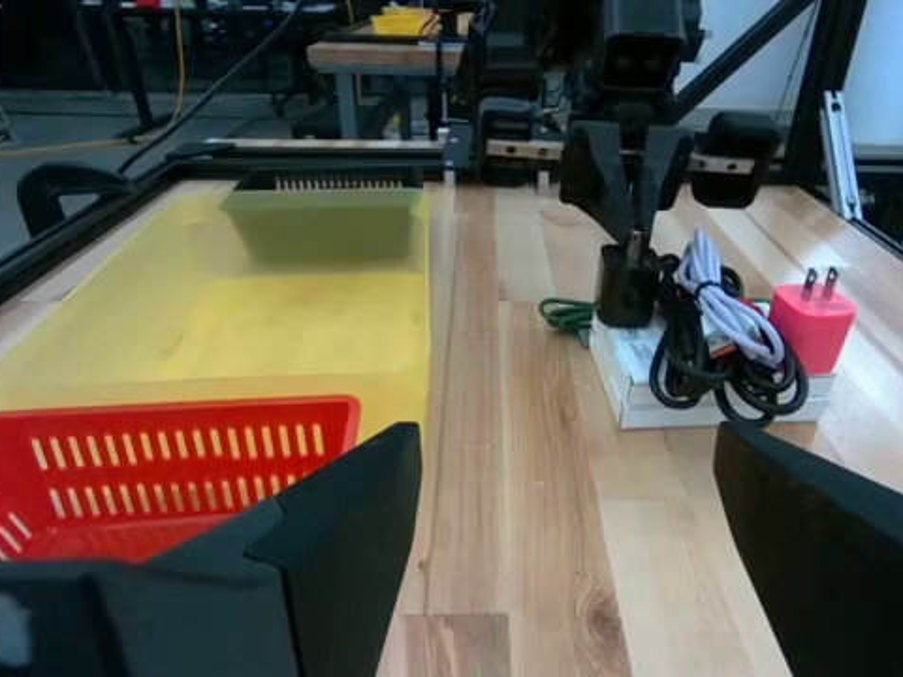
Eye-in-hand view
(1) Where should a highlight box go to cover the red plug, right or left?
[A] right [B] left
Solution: A
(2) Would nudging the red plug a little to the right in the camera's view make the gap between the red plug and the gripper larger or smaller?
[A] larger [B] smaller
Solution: A
